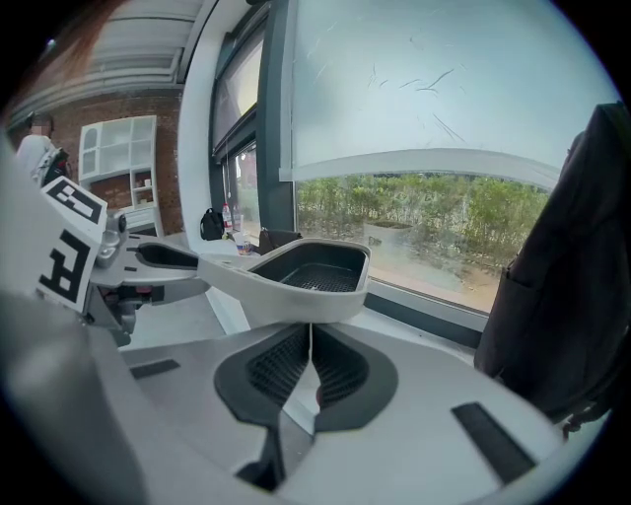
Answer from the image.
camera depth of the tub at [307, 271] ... 12.9 inches
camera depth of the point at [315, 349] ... 3.8 inches
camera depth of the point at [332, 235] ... 21.0 inches
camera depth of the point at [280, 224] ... 22.3 inches
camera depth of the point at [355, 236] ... 18.6 inches
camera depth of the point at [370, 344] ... 2.8 inches
